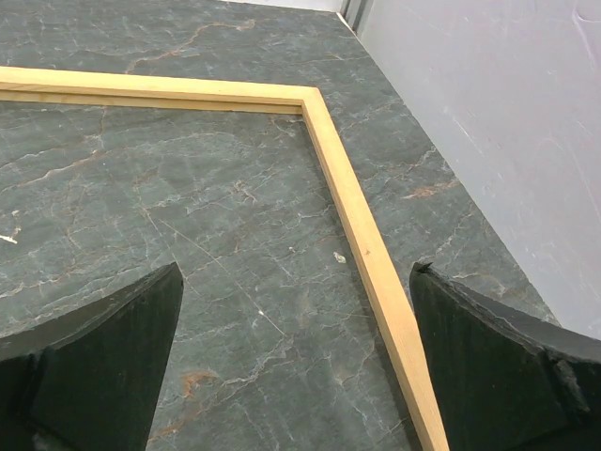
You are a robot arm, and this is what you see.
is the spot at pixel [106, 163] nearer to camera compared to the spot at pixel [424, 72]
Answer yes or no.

yes

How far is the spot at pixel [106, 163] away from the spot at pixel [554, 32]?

35.8 centimeters

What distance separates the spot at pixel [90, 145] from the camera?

29.6 centimeters

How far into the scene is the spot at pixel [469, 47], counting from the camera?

39.8 centimeters

